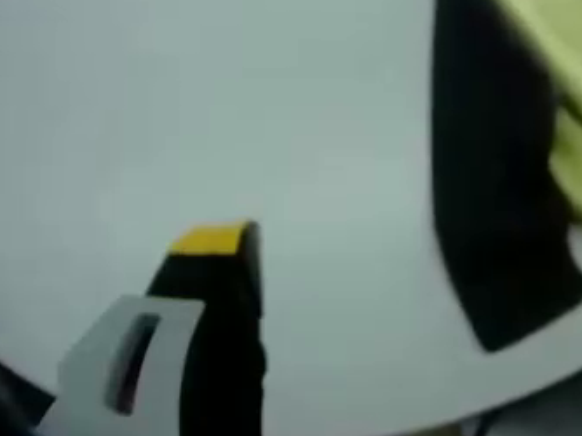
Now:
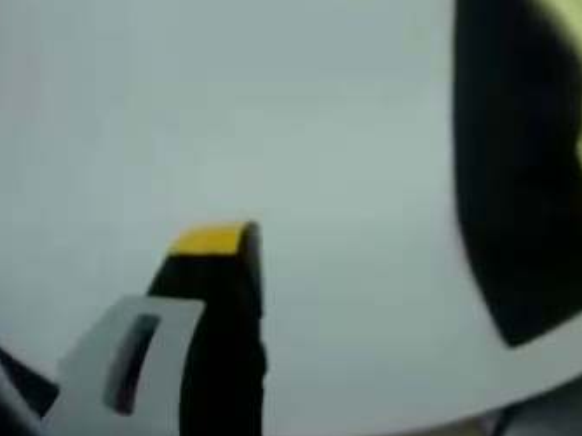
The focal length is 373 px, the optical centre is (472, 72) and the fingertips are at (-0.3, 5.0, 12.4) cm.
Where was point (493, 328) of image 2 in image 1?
[471, 334]
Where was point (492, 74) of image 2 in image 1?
[468, 91]
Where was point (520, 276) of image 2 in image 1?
[496, 283]
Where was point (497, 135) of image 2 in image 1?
[473, 149]
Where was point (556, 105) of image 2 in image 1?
[529, 121]
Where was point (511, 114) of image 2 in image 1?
[486, 129]
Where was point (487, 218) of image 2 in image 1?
[463, 228]
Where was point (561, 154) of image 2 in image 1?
[535, 168]
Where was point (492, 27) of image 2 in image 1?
[469, 47]
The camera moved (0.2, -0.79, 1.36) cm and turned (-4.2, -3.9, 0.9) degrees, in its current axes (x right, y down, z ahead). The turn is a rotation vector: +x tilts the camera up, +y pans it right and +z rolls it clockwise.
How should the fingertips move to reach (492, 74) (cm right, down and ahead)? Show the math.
Same point in image 1: (468, 91)
Lens distortion: too large to triangulate
Depth: about 29.9 cm
Right of the camera = (x - centre x) * depth / focal length = (492 - 472) * 29.9 / 373 = 1.6 cm
Down from the camera = (y - centre y) * depth / focal length = (74 - 72) * 29.9 / 373 = 0.2 cm
From the fingertips = (right, down, depth) - fingertips = (1.6, 0.2, 29.9) - (-0.3, 5.0, 12.4) = (1.9, -4.8, 17.5) cm
Between the fingers? no
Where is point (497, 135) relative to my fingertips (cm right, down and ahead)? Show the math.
Same point in image 1: (473, 149)
Lens distortion: small
Without the rotation = (473, 149) rotated by (4.2, 3.9, -0.9) degrees = (499, 121)
Shift in y = 121 - 135 = -14 px
Pixels from centre = 121 - 72 = 49 px
Depth = (focal length * move down - pixels from centre * move ahead) / shift = (373 * (-0.79) - 49 * 1.36) / (-14) = (-294.67 - 66.64) / (-14) = -361.31 / (-14) = 25.8 cm
Right of the camera = (x - centre x) * depth / focal length = (497 - 472) * 25.8 / 373 = 1.7 cm
Down from the camera = (y - centre y) * depth / focal length = (135 - 72) * 25.8 / 373 = 4.4 cm
From the fingertips = (right, down, depth) - fingertips = (1.7, 4.4, 25.8) - (-0.3, 5.0, 12.4) = (2.0, -0.6, 13.4) cm
Between the fingers? no
